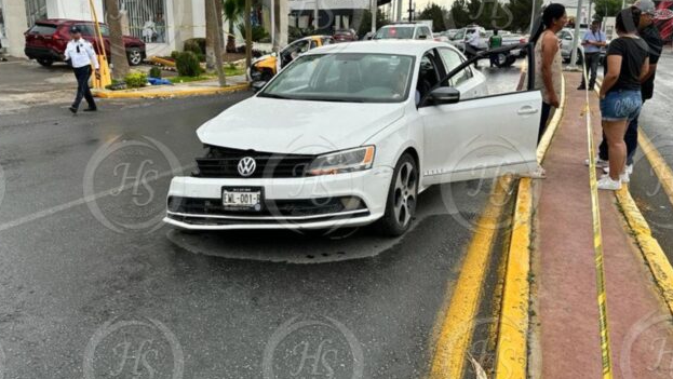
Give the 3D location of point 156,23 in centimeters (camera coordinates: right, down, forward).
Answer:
(-843, -778, 2725)

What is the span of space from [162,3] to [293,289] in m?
26.1

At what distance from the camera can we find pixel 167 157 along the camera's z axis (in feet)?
26.7

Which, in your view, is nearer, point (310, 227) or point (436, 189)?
point (310, 227)

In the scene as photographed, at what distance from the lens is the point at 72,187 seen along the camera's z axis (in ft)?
21.2

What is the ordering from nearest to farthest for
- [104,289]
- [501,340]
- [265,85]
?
[501,340], [104,289], [265,85]

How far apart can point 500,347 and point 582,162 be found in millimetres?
4819

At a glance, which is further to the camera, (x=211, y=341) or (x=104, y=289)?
(x=104, y=289)

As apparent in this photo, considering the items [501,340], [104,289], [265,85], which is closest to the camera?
[501,340]

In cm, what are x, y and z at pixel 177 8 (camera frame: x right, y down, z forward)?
(-739, -844, 2716)

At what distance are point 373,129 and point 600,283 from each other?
2022 mm

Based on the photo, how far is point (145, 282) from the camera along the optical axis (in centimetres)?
410

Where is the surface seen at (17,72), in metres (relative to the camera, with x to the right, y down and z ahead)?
(-10.98, -4.02, 19.91)

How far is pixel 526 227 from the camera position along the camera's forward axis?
5.04m

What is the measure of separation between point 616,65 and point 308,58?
2.98 metres

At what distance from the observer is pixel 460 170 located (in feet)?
18.5

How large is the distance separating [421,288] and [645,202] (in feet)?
10.9

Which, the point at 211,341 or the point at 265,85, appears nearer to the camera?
the point at 211,341

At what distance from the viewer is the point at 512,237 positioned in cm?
485

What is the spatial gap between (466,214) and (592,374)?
2778 mm

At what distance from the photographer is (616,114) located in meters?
5.96

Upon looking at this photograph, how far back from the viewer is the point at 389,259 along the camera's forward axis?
454 centimetres

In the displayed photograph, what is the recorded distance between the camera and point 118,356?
10.5 feet
